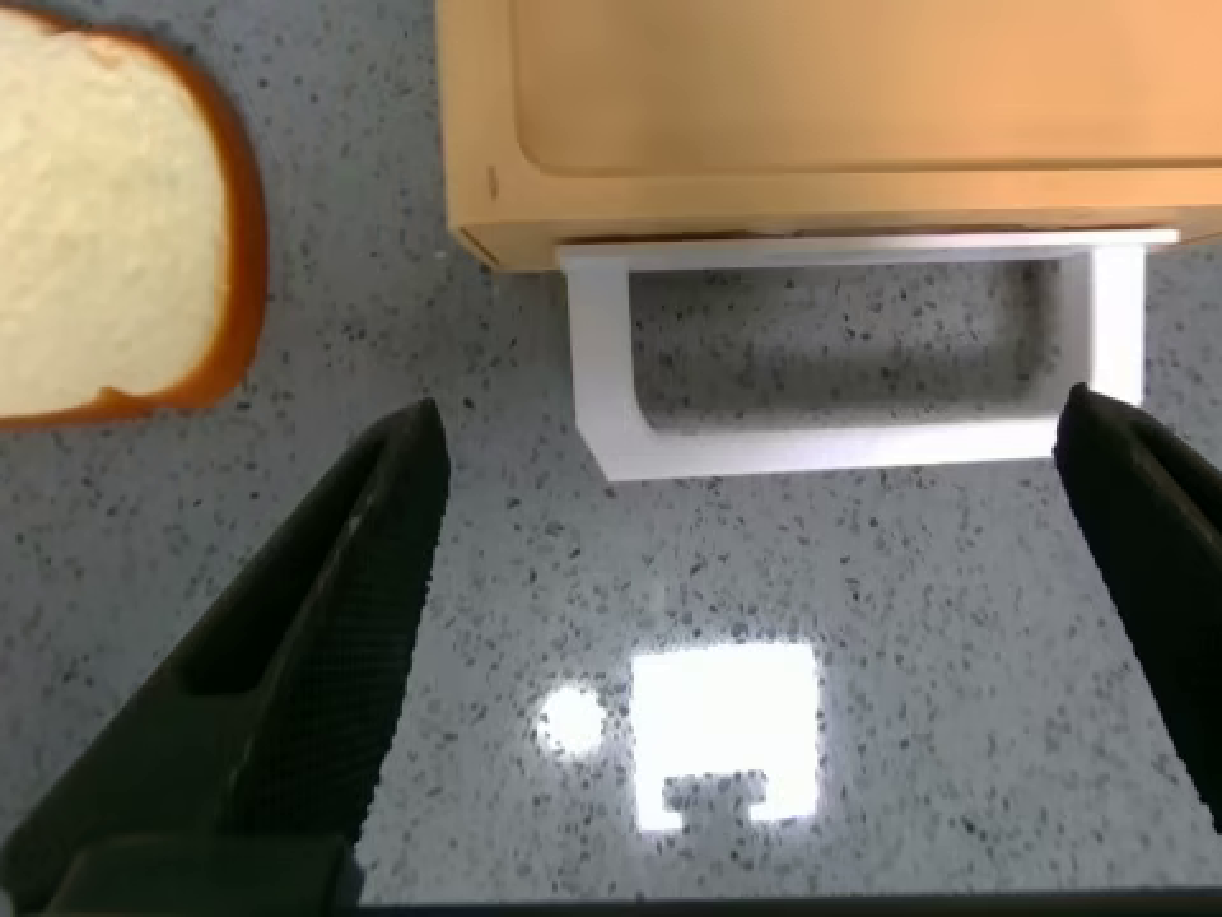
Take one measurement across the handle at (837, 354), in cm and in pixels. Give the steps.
Physical span ≈ 14.4 cm
Edge pixels: (575, 363), (1142, 344)
Apparent span = √((1142 - 575)² + (363 - 344)²) = 567 px
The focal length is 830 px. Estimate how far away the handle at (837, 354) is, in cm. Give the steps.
Depth = focal length × physical span / apparent span = 830 × 14.4 / 567 = 21.1 cm
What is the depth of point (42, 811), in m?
0.061
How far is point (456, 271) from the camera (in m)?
0.235
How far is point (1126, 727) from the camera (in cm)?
26.5
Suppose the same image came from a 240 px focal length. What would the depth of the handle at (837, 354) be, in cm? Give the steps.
Depth = focal length × physical span / apparent span = 240 × 14.4 / 567 = 6.1 cm
